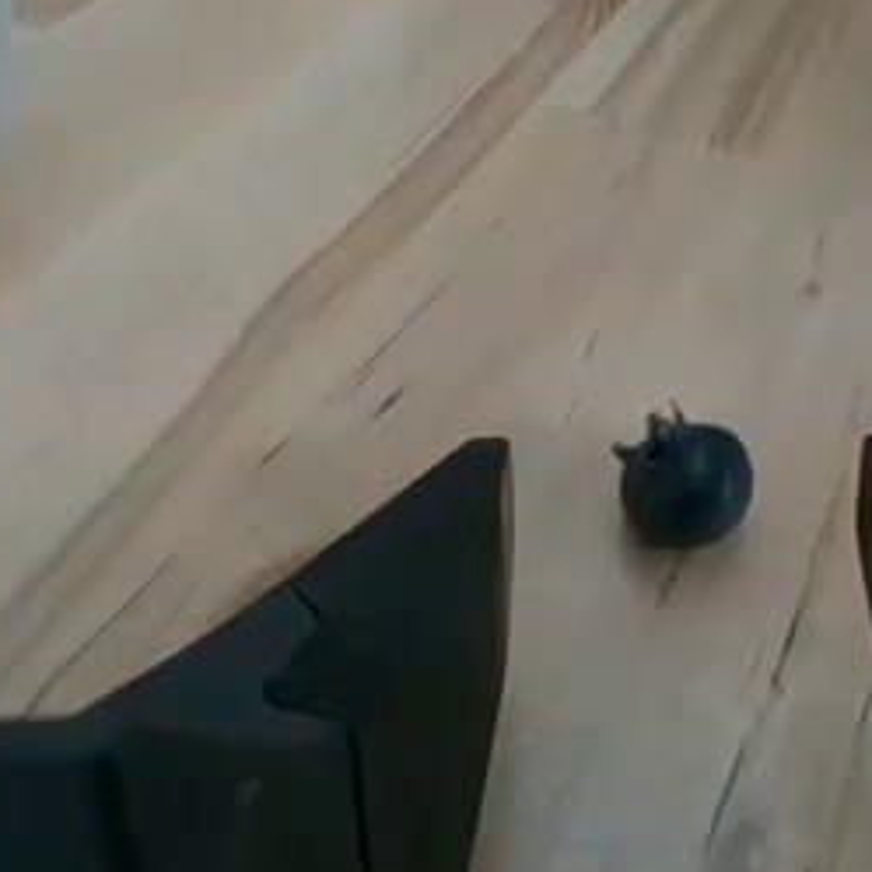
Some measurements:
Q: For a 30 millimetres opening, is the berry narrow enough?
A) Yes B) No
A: A)
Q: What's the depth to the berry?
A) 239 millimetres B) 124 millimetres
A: B)
